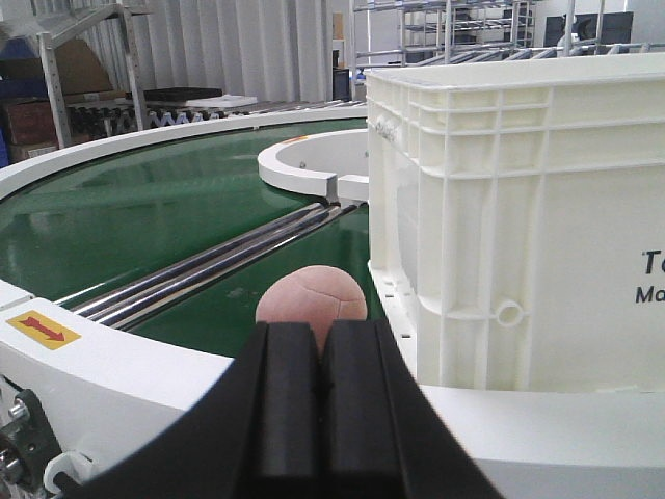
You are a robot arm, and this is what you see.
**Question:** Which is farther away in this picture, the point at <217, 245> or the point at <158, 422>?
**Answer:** the point at <217, 245>

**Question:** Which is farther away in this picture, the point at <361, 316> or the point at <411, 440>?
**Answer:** the point at <361, 316>

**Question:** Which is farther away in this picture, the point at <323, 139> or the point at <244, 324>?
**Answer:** the point at <323, 139>

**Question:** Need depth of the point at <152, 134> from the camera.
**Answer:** 1384 mm

